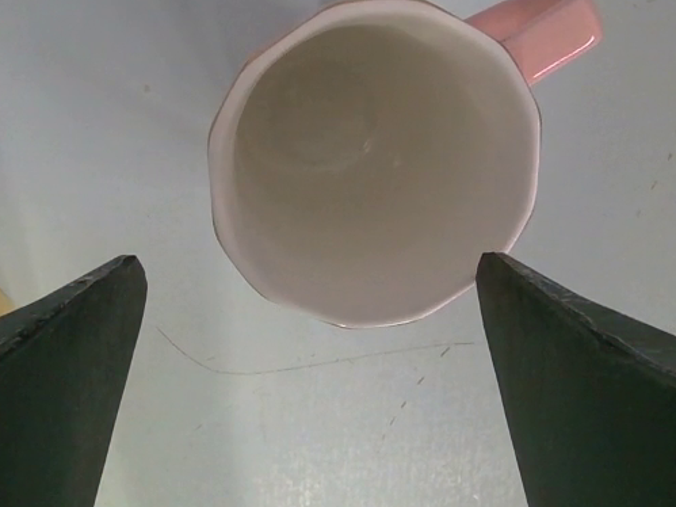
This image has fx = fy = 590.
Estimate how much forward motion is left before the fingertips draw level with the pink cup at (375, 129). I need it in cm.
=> 9.6 cm.
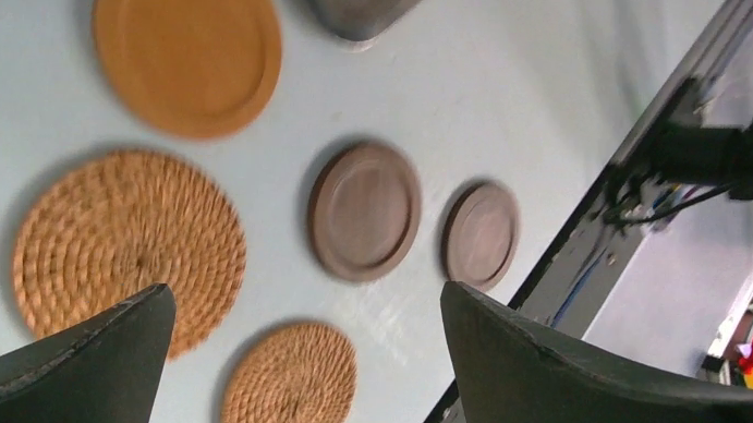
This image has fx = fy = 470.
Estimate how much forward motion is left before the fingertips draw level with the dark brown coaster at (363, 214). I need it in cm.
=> 11.6 cm.
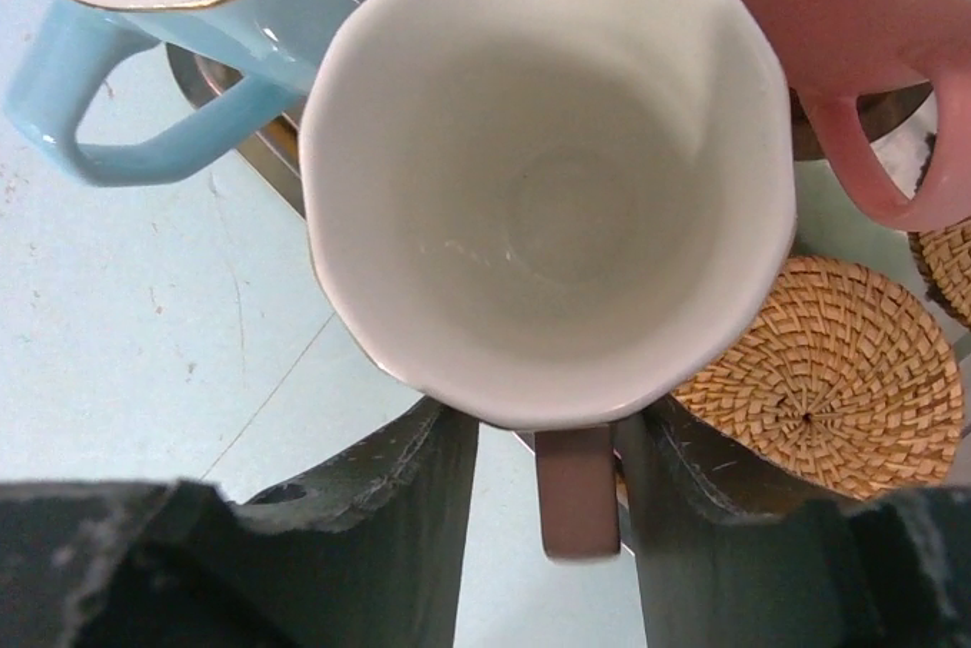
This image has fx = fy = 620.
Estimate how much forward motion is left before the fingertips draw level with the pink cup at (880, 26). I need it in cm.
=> 3.8 cm.
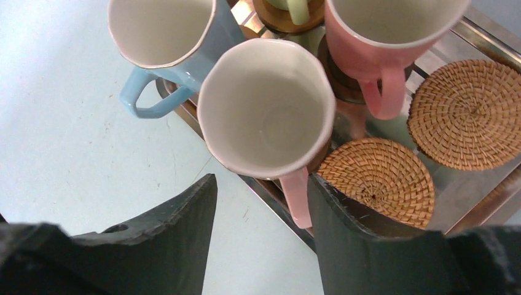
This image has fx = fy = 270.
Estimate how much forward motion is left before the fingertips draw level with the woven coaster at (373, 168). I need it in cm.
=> 6.0 cm.
